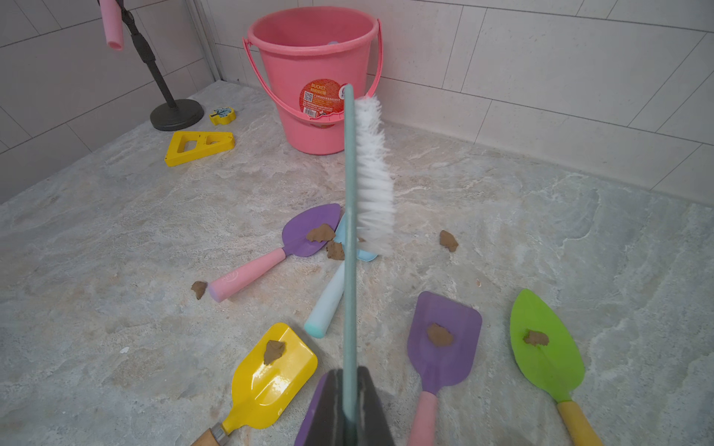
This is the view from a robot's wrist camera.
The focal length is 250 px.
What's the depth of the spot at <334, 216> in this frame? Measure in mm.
Approximately 394 mm.
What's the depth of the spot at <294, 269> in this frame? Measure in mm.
Approximately 355 mm.
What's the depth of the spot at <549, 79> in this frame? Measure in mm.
Approximately 430 mm.
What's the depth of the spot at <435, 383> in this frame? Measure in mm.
Approximately 263 mm.
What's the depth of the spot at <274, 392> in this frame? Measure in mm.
Approximately 258 mm.
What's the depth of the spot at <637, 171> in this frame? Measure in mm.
Approximately 459 mm.
